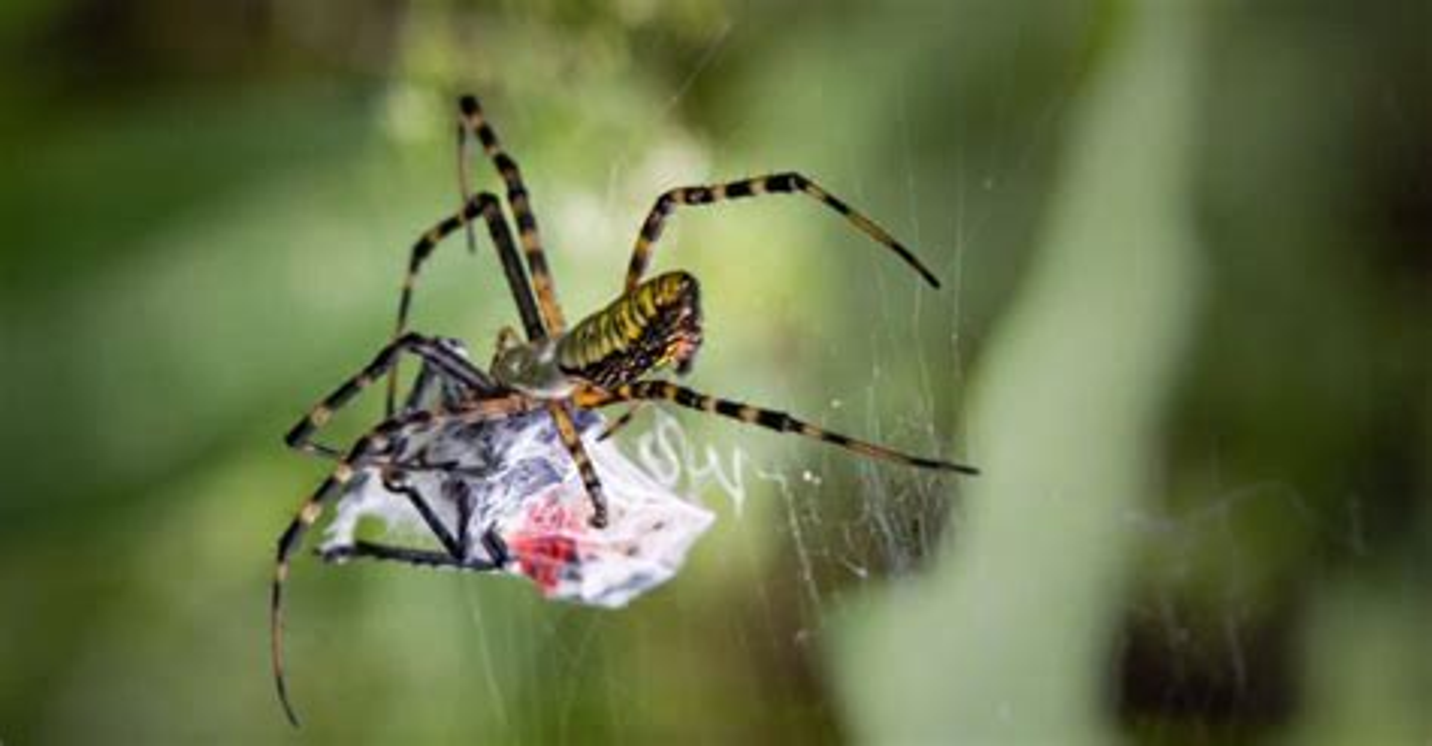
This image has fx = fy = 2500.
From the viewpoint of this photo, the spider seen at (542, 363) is 20.1cm away.
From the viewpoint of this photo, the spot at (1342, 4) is 22.3cm away.
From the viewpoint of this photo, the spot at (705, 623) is 22.0cm away.
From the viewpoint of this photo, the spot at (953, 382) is 19.0cm away.
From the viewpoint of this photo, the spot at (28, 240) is 24.7cm away.
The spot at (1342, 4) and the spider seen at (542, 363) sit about 8.0cm from each other.
